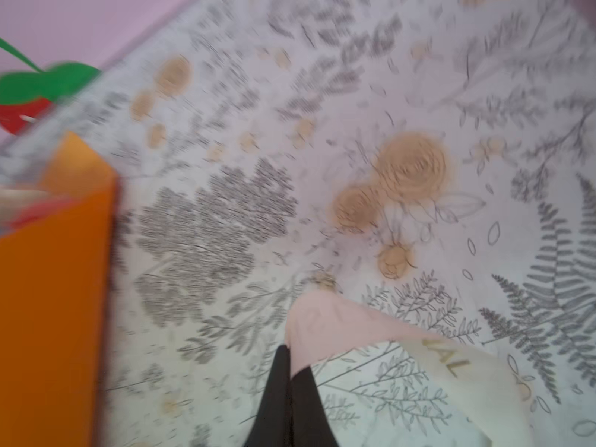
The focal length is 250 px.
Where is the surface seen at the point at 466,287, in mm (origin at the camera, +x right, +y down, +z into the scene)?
(96, 34, 146)

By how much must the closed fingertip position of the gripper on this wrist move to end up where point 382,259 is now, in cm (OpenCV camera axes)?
(5.7, -2.7, 6.5)

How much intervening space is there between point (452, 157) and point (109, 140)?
0.976 ft

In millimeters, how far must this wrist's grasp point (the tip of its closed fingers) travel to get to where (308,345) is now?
9

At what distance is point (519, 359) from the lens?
0.136 metres

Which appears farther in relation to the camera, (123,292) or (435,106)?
(123,292)

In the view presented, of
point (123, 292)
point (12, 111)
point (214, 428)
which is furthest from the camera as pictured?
point (12, 111)

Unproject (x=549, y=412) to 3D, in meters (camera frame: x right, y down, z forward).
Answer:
(0.125, 0.088, 0.130)

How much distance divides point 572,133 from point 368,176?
11.0cm

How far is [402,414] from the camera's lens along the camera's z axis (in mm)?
147

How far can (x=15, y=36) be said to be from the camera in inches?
9.12

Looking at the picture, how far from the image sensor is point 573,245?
13.6 cm

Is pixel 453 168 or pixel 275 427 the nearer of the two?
pixel 275 427

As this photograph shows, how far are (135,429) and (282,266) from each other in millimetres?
167

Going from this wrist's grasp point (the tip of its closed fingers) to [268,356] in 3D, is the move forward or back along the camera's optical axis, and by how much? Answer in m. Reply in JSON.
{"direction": "forward", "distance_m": 0.077}

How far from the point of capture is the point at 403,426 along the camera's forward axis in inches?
5.76

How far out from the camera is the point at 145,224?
216 millimetres

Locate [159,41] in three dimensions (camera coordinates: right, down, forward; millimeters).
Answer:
(-137, -168, 241)

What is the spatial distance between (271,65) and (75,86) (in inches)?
10.26

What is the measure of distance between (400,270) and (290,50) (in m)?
0.177

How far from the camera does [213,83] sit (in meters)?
0.215

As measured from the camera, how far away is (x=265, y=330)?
175 millimetres

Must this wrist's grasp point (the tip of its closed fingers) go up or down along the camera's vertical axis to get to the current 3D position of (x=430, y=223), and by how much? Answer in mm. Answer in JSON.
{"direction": "up", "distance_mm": 49}

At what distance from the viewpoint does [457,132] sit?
0.158 meters

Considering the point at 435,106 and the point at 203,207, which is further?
the point at 203,207

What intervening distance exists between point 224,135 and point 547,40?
0.719 ft

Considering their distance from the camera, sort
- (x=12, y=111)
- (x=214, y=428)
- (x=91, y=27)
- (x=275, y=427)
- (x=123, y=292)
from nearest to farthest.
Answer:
1. (x=275, y=427)
2. (x=214, y=428)
3. (x=123, y=292)
4. (x=91, y=27)
5. (x=12, y=111)
